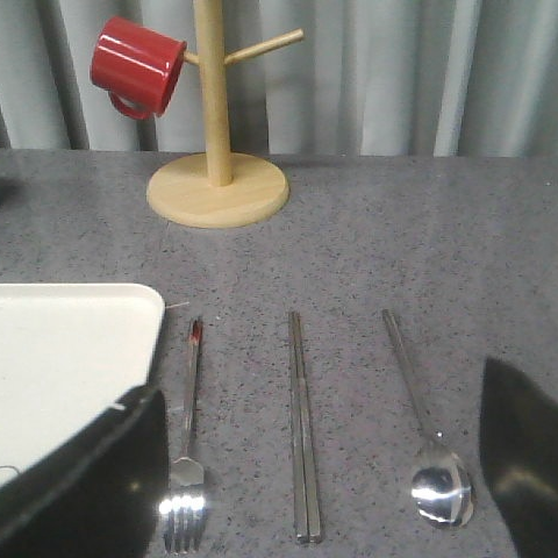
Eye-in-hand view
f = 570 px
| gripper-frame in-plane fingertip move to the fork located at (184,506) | 7.9 centimetres left; 17.1 centimetres down |
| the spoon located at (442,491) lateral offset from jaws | 7.0 centimetres right |
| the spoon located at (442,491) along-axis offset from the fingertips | 17.5 centimetres |
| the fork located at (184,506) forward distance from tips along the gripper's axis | 15.9 centimetres |
